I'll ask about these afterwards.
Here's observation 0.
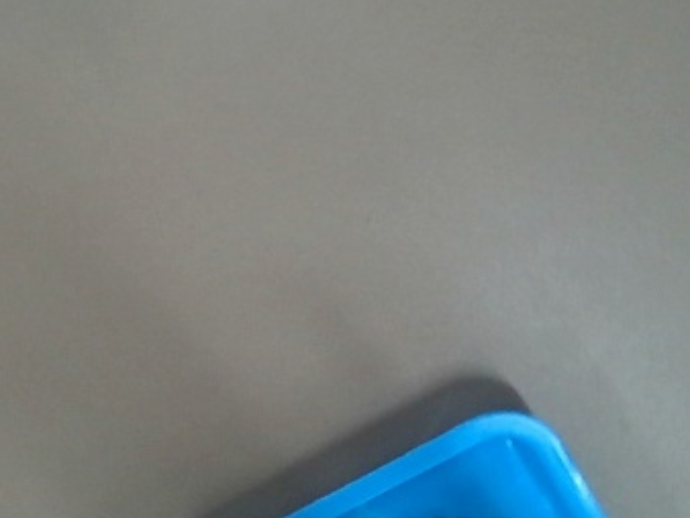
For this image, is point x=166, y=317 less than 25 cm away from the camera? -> No
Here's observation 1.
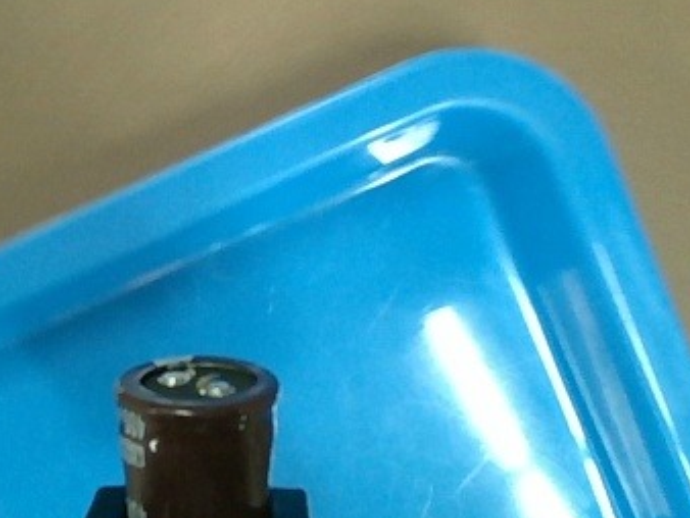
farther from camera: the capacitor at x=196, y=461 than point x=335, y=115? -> No
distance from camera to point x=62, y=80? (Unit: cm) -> 21.3 cm
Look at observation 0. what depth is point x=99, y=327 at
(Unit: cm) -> 44.8 cm
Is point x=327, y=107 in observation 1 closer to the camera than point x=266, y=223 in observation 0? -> Yes
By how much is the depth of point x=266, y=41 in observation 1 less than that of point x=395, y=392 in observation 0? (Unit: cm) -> 25.3 cm
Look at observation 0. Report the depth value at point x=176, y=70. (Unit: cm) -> 41.4 cm
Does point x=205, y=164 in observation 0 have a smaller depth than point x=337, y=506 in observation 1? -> No
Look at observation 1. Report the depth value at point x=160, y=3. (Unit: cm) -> 21.3 cm
